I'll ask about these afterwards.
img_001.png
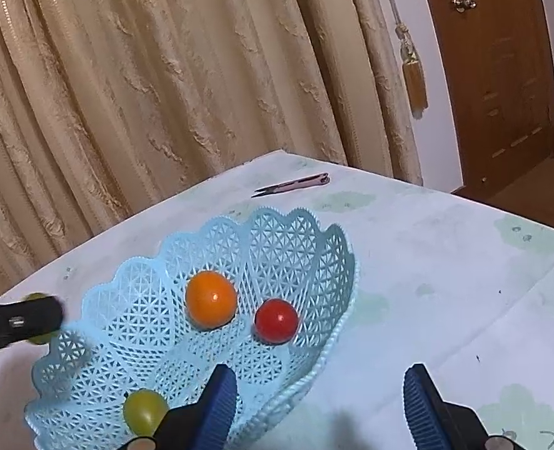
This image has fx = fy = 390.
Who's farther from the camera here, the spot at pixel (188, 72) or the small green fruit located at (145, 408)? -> spot at pixel (188, 72)
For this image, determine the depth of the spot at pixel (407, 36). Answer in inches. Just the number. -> 47.1
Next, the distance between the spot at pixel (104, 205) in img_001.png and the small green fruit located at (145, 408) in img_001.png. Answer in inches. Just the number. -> 28.0
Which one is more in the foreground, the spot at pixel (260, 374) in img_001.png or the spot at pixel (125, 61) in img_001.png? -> spot at pixel (260, 374) in img_001.png
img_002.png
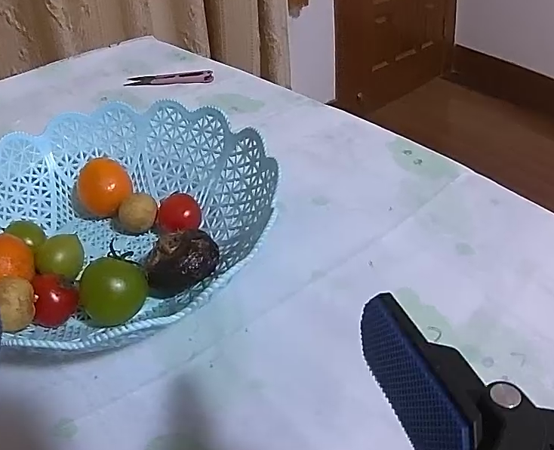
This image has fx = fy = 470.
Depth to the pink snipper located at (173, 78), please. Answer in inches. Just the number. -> 19.2
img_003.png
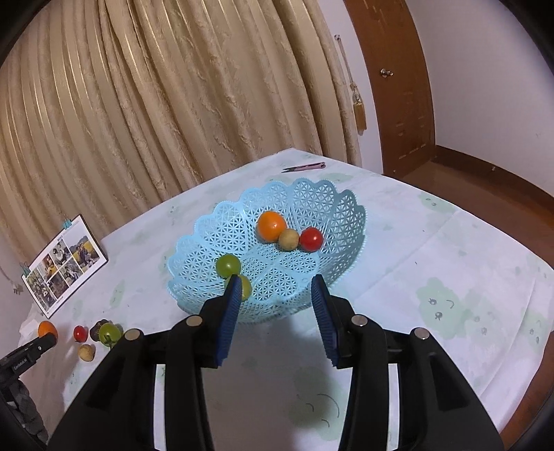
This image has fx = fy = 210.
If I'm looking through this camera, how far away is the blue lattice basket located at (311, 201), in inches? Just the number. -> 10.6
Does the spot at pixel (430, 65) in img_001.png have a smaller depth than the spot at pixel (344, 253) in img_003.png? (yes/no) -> No
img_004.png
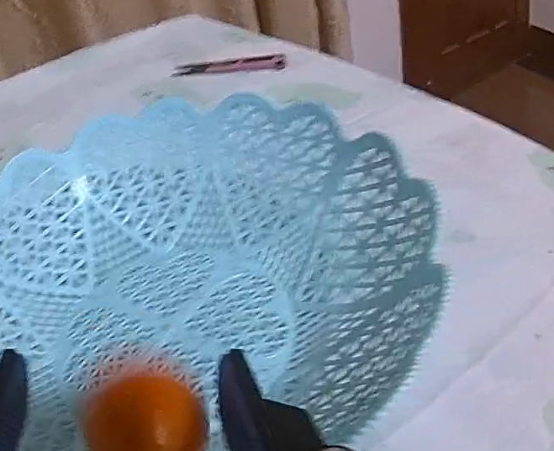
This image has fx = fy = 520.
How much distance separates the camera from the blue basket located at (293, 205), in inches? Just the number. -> 9.4
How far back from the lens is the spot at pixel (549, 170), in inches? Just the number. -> 11.0
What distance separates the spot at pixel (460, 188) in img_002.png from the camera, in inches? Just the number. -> 12.4
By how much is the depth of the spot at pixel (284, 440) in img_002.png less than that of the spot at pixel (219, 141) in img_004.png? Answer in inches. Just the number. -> 2.9
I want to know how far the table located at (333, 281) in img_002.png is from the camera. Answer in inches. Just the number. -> 10.0
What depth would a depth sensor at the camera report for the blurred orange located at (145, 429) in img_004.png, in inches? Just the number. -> 4.7
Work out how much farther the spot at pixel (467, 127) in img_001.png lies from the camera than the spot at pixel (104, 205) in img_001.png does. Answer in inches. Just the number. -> 26.7
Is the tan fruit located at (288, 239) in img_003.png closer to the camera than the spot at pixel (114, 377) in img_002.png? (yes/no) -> No
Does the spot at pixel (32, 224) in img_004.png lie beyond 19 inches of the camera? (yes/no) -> No
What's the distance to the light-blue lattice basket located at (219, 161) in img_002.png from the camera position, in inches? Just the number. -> 11.4
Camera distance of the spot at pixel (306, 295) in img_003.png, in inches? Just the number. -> 7.4
